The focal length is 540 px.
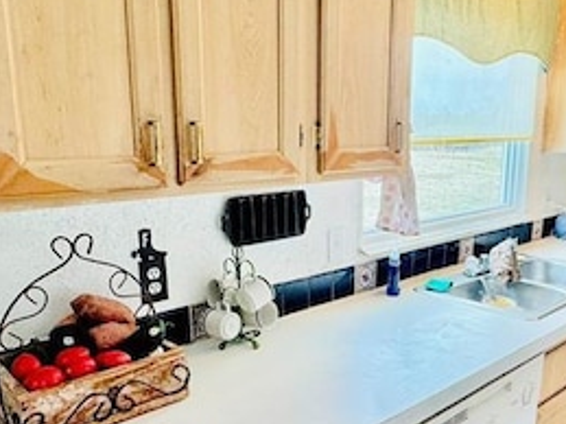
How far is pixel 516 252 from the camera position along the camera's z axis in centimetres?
230

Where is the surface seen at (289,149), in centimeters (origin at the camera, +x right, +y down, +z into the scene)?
(2, -14, 126)

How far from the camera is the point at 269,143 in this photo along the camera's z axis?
1.23 m

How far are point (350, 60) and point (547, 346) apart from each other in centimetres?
99

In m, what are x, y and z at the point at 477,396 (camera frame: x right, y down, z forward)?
(0.50, 0.47, 1.32)

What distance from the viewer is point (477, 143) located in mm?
2329

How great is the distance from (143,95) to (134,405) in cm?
63

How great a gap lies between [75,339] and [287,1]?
34.0 inches

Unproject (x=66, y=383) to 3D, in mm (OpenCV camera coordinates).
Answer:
(-407, 335, 1065)

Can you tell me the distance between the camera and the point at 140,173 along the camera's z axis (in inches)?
41.6

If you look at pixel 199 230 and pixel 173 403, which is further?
pixel 199 230

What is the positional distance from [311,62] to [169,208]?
533mm

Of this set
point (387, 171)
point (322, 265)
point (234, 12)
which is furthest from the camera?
point (322, 265)

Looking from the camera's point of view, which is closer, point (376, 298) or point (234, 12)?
point (234, 12)

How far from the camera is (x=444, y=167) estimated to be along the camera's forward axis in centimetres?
233

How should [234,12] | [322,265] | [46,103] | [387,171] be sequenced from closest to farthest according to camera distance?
1. [46,103]
2. [234,12]
3. [387,171]
4. [322,265]

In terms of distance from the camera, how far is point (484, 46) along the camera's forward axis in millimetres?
2090

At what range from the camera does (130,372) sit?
1.13m

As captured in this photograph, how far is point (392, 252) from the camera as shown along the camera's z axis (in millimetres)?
1984

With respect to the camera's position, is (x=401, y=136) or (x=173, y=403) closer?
(x=173, y=403)

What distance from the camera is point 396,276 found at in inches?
75.9

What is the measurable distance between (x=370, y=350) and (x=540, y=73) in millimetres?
1833

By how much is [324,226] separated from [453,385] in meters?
0.73
